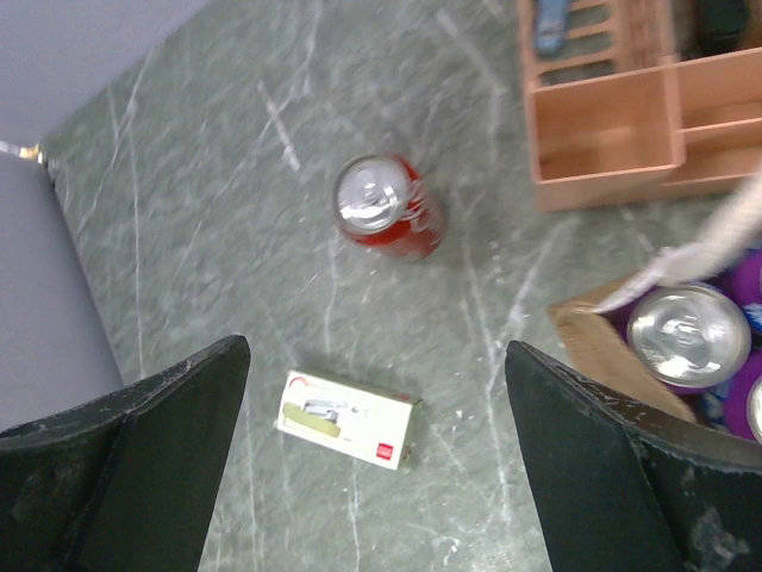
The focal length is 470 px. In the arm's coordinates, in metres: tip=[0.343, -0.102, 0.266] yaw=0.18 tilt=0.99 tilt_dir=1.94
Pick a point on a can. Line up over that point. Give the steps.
Can: at (387, 211)
Spot straight below the gripper: (471, 337)
Gap right in the picture ≈ -0.040 m
Gap up in the picture ≈ 0.082 m
Picture right, in the arm's axes = (cos(yaw), sin(yaw)) = (cos(0.18), sin(0.18)) = (0.984, 0.179)
Picture up, in the arm's axes = (-sin(yaw), cos(yaw)) = (-0.179, 0.984)
Move = gap right * picture right + gap up * picture up = -0.040 * (0.984, 0.179) + 0.082 * (-0.179, 0.984) = (-0.054, 0.074) m
New position = tip + move = (0.343, -0.102) + (-0.054, 0.074) = (0.289, -0.028) m
Distance to move = sqrt((-0.054)^2 + 0.074^2) = 0.092 m
Already lined up (within 0.02 m)? 0.092 >= 0.02, so no
